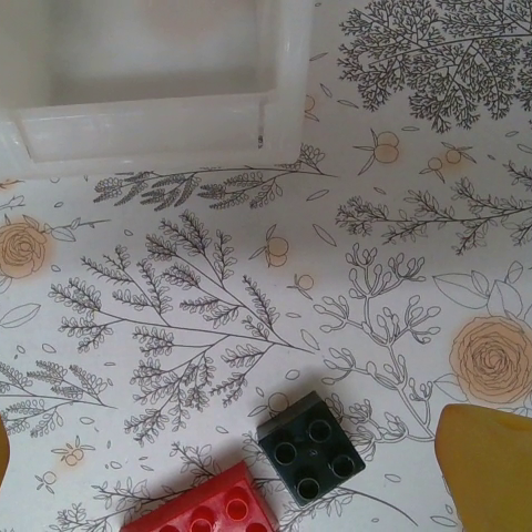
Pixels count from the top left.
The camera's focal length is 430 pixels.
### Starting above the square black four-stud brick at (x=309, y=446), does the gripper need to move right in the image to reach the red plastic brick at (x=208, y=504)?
No

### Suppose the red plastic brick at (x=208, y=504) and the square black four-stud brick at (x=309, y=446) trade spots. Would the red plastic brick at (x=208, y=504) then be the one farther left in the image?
No

